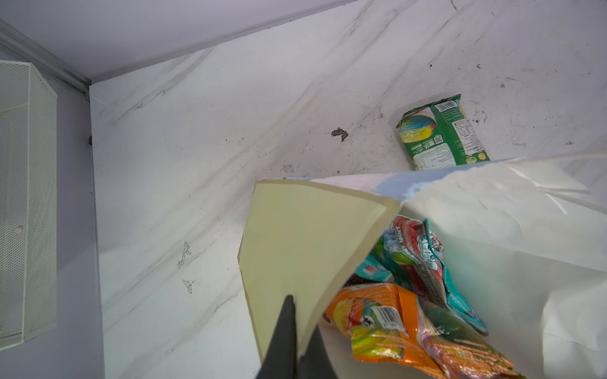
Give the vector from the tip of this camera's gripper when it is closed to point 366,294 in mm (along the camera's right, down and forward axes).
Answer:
(55, 30, 76)

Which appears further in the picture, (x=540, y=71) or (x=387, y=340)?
(x=540, y=71)

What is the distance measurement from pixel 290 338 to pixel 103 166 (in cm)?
58.0

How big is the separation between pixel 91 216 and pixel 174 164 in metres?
0.198

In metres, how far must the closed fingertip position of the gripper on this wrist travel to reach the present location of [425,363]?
0.098

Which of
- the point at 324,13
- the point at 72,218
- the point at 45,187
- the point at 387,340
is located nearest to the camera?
the point at 387,340

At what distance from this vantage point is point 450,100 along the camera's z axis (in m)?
0.393

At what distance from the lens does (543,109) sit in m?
0.399

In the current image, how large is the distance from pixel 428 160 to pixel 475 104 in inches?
6.45

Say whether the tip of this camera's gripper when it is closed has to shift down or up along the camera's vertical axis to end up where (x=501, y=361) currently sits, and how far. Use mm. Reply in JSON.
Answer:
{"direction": "down", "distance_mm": 58}

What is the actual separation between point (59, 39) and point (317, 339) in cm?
69.1

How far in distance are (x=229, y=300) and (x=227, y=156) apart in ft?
0.845

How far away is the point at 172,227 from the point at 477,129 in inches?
24.20

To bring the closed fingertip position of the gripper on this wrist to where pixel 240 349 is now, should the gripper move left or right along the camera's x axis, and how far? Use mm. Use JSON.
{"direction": "left", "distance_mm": 99}

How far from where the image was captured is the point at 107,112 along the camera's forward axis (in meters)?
0.484

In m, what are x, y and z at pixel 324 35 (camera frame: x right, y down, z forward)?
(0.058, -0.310, 0.468)

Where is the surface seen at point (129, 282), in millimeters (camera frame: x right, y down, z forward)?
(-325, 173, 412)

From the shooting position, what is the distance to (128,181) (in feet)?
1.475

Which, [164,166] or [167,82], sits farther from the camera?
[167,82]

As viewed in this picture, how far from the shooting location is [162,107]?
47.3cm

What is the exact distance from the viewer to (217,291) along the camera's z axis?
1.289ft

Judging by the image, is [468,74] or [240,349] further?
[468,74]

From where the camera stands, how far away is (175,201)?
1.417 ft

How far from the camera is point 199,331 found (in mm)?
384

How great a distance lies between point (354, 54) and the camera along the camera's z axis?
0.454 meters

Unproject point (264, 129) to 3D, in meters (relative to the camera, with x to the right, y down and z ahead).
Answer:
(-0.068, -0.111, 0.442)

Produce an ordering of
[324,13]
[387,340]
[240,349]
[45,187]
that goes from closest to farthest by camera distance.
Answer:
[387,340] < [45,187] < [240,349] < [324,13]
